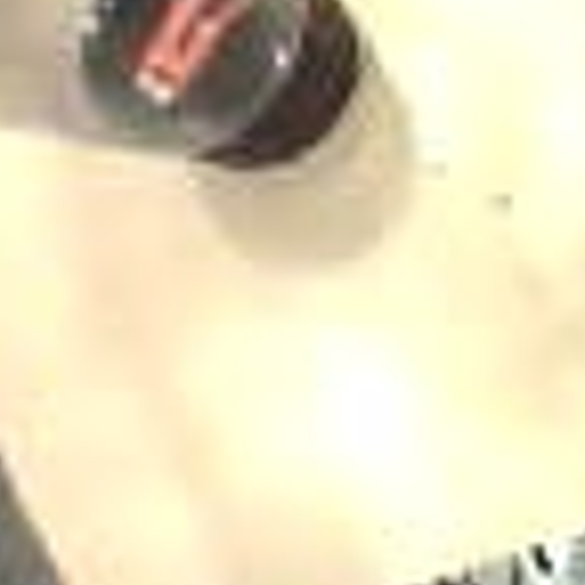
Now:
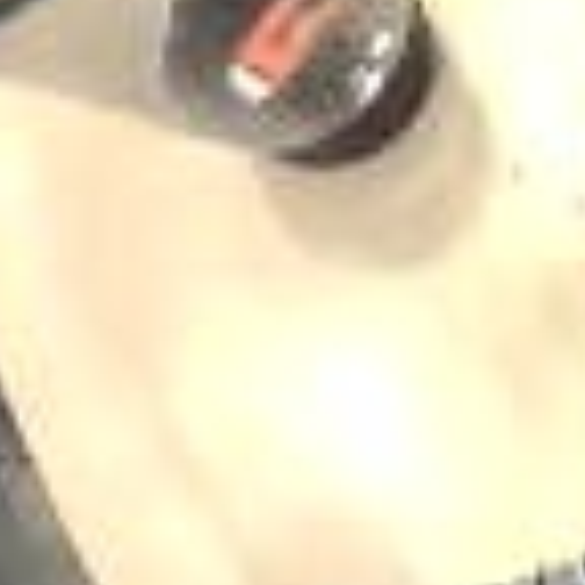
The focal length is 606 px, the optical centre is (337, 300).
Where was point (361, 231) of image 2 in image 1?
[292, 230]
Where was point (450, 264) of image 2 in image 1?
[380, 261]
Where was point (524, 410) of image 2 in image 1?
[458, 405]
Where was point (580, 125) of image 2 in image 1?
[508, 118]
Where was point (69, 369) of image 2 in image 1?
[28, 370]
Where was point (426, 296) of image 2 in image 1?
[358, 293]
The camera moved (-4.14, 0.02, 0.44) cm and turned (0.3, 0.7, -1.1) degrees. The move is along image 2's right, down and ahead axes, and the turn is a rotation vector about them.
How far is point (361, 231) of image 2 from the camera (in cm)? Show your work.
Match in image 1: (292, 230)
Lens distortion: small
With the camera's turn undone = (292, 230) rotated by (-0.3, -0.7, 1.1) degrees = (286, 232)
Parallax in x = 286 - 361 = -75 px
Pixels from centre = 286 - 337 = -51 px
Depth = (focal length × move right - pixels from centre × move ahead) / parallax = (606 × (-4.14) - (-51) × 0.44) / (-75) = (-2508.84 - (-22.44)) / (-75) = -2486.4 / (-75) = 33.2 cm
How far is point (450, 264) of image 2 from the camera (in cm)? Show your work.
Match in image 1: (380, 261)
Lens distortion: small
With the camera's turn undone = (380, 261) rotated by (-0.3, -0.7, 1.1) degrees = (373, 265)
Parallax in x = 373 - 450 = -77 px
Pixels from centre = 373 - 337 = 36 px
Depth = (focal length × move right - pixels from centre × move ahead) / parallax = (606 × (-4.14) - 36 × 0.44) / (-77) = (-2508.84 - 15.84) / (-77) = -2524.68 / (-77) = 32.8 cm
